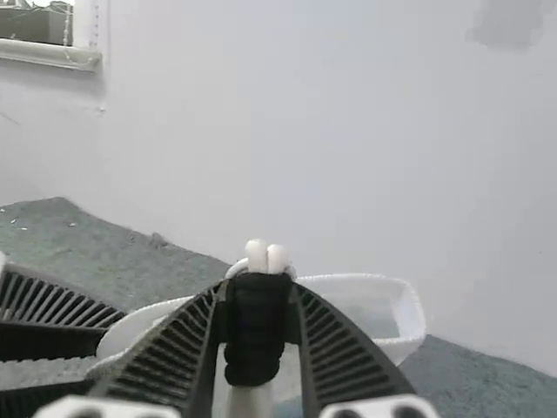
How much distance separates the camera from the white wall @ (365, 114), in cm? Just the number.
43.8
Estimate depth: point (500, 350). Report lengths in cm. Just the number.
44.4
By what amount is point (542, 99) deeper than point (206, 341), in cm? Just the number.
27.9
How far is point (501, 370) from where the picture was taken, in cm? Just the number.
42.6
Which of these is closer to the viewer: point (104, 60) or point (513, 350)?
point (513, 350)
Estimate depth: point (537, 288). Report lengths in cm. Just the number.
42.0
